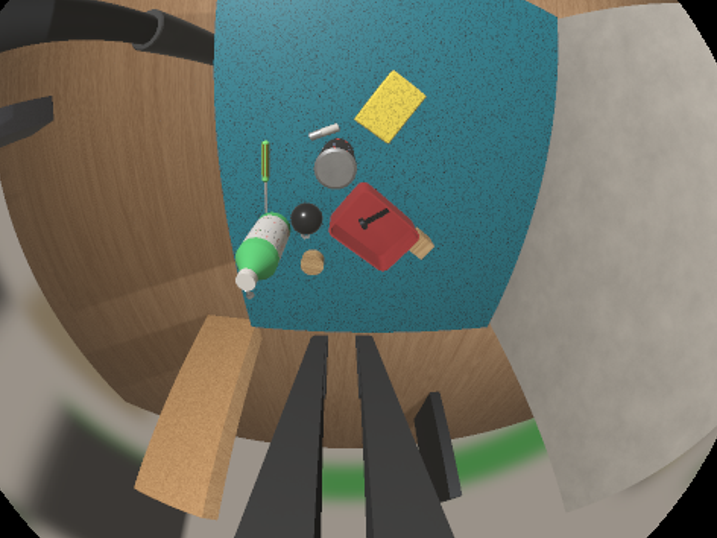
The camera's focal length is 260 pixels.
Q: lateral offset of the screwdriver from the end effector's fingertips.
Answer: 13.1 cm to the left to line up with the screwdriver.
Is the battery leftwards compared to the claw?
Answer: yes
whats the distance to the bottle from the gripper fingers
Answer: Around 28.2 cm, I'd say.
In this camera frame, is the battery above or below where the gripper is pointing, i.e. should it move up or down?
Answer: Up, toward the battery.
